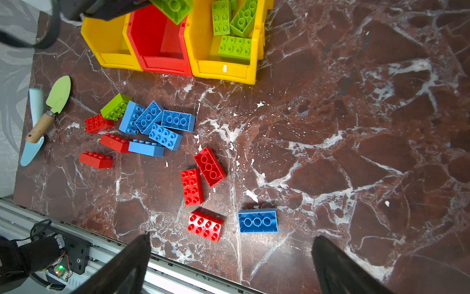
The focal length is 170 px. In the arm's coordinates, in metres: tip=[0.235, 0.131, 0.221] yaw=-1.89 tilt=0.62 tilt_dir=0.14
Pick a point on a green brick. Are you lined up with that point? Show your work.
Green brick: at (235, 47)
Going straight down, the gripper lands at: (262, 187)
Offset right in the image ≈ -0.042 m
Offset up in the image ≈ 0.238 m
Image right, in the arm's axes = (cos(yaw), sin(yaw)) = (cos(-1.89), sin(-1.89)) = (-0.314, -0.949)
Image up, in the arm's axes = (-sin(yaw), cos(yaw)) = (0.949, -0.314)
Move = offset right × image right + offset up × image up = -0.042 × (-0.314, -0.949) + 0.238 × (0.949, -0.314) = (0.239, -0.035) m
Target = tip + move = (0.235, 0.131) + (0.239, -0.035) = (0.474, 0.096) m
Distance to move = √(0.239² + (-0.035)²) = 0.242 m
Lined up (within 0.02 m)? 0.242 ≥ 0.02, so no
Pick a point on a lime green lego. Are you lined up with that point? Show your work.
Lime green lego: at (113, 110)
Going straight down, the gripper lands at: (262, 187)
Offset right in the image ≈ -0.322 m
Offset up in the image ≈ 0.151 m
Image right, in the arm's axes = (cos(yaw), sin(yaw)) = (cos(-1.89), sin(-1.89)) = (-0.314, -0.949)
Image up, in the arm's axes = (-sin(yaw), cos(yaw)) = (0.949, -0.314)
Move = offset right × image right + offset up × image up = -0.322 × (-0.314, -0.949) + 0.151 × (0.949, -0.314) = (0.244, 0.258) m
Target = tip + move = (0.235, 0.131) + (0.244, 0.258) = (0.479, 0.389) m
Distance to move = √(0.244² + 0.258²) = 0.355 m
Lined up (within 0.02 m)? 0.355 ≥ 0.02, so no
